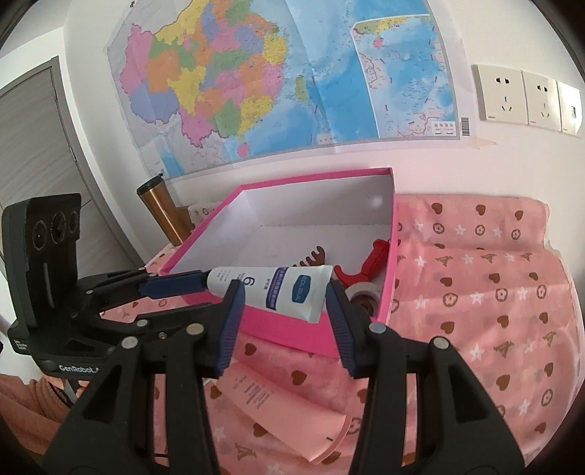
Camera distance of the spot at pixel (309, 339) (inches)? The camera is 8.1in from the spot at pixel (309, 339).
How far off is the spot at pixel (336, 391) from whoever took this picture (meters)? It's about 0.184m away.
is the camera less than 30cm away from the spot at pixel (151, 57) Nope.
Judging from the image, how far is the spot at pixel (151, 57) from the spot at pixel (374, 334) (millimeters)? Around 704mm.
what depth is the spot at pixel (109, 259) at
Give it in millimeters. The depth is 1171mm.
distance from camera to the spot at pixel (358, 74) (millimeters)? It's 258mm away.
